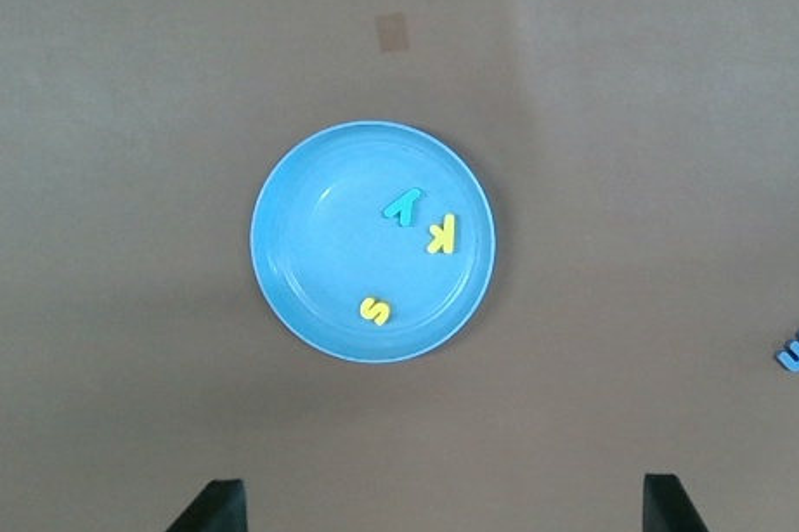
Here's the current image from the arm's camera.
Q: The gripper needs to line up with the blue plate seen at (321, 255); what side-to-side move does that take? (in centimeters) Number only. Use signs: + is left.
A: 13.2
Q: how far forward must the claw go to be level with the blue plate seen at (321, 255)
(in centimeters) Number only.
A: 40.1
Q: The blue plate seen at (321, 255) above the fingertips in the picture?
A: yes
